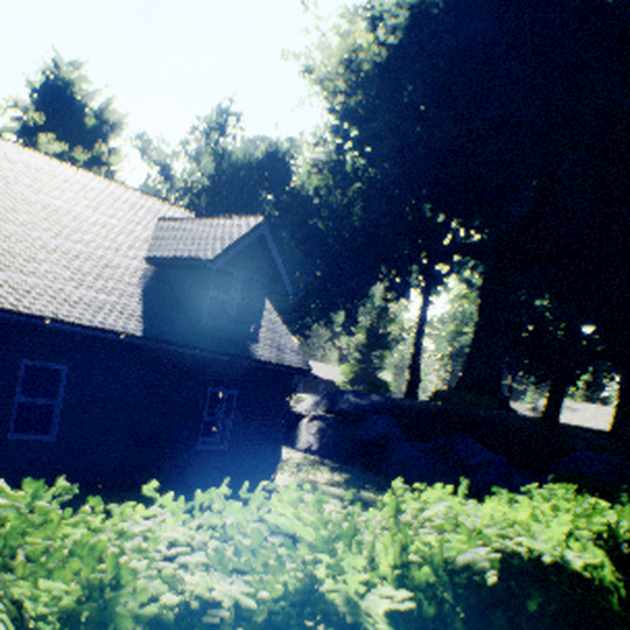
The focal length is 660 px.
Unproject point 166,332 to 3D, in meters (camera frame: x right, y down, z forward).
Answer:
(-3.43, 0.45, 15.03)

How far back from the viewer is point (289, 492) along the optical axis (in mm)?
6165

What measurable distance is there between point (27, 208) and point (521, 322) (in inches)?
1812

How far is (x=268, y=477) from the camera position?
18161mm

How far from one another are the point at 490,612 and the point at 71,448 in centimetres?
986

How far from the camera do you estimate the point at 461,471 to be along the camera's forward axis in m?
26.2

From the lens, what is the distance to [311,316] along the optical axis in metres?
76.2

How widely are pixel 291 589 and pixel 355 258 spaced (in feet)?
156

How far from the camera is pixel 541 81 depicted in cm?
3416

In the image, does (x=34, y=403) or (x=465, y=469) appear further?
(x=465, y=469)

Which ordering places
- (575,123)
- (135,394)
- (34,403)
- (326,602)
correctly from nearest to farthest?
(326,602), (34,403), (135,394), (575,123)

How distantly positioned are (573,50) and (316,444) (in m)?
21.5

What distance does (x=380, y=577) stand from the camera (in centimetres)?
513

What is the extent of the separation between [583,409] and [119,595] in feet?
227

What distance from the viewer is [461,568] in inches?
217

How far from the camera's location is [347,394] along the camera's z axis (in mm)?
32701

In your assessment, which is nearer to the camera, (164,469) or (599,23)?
(164,469)

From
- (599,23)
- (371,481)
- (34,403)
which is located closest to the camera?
(34,403)

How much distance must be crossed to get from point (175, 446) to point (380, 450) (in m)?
14.7

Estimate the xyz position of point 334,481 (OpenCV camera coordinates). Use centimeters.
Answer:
(63, 569, 2206)

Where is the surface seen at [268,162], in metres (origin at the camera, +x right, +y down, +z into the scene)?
(-4.46, -13.32, 61.64)

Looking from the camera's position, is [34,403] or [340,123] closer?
[34,403]

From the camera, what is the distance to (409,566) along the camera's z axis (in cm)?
521
